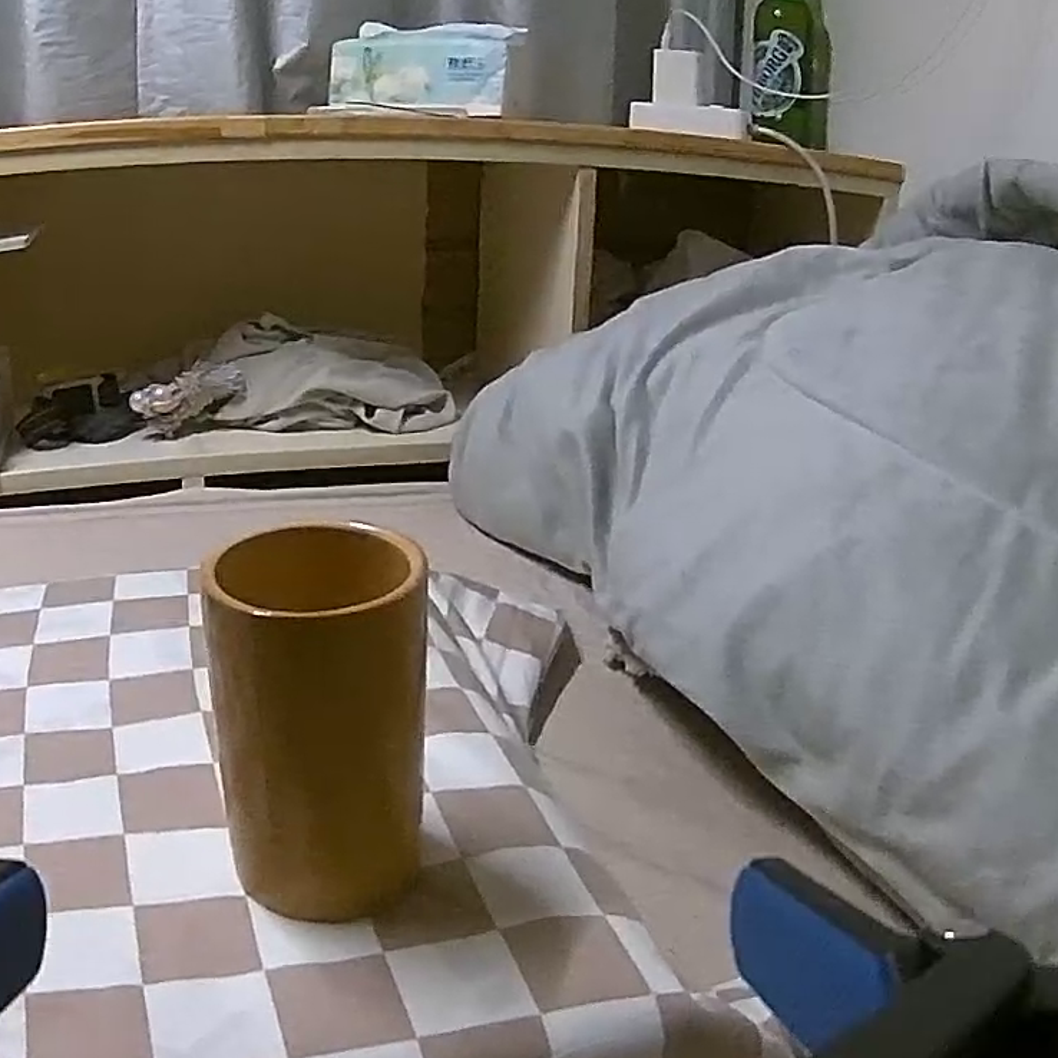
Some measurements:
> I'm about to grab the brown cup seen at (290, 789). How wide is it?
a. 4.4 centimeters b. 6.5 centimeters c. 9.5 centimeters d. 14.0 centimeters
b.
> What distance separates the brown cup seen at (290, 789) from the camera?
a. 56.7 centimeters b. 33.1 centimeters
b.
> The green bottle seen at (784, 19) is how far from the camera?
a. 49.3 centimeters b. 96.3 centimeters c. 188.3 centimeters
b.
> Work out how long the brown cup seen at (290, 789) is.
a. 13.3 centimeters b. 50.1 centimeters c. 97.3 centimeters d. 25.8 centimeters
a.
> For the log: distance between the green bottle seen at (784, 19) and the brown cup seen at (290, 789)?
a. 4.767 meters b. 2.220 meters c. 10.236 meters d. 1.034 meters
d.
